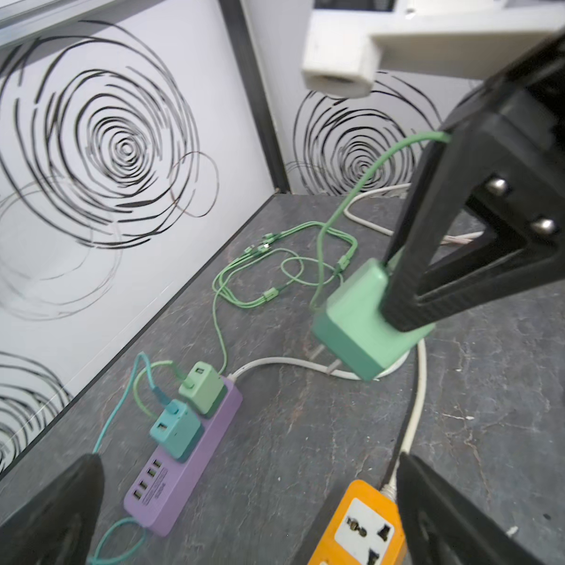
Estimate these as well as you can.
From the camera's view, if the gripper moved a little rightward, would the space between it and the plug seen at [354, 326] get larger or smaller?
Smaller

Flicking between left and right images of a stereo camera here, which would appear to jump more: the orange strip seen at [364, 528] or the plug seen at [354, 326]?
The plug

In a depth image where larger numbers mean farther from the camera, which would have the smaller value, the orange strip seen at [364, 528] or the plug seen at [354, 326]?
The plug

